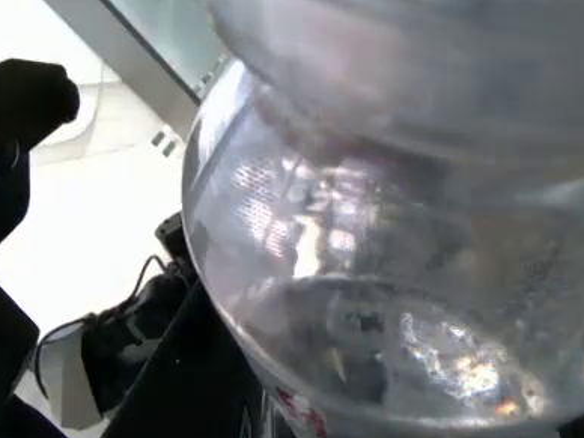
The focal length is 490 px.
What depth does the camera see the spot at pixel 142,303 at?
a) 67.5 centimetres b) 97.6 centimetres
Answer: a
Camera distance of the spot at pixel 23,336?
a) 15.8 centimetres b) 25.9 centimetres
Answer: b
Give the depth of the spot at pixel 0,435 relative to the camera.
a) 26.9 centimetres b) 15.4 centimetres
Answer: a
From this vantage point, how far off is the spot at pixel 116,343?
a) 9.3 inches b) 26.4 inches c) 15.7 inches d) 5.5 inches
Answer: b
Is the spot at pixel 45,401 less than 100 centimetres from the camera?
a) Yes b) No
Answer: a
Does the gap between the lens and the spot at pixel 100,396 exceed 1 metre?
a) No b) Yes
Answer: a
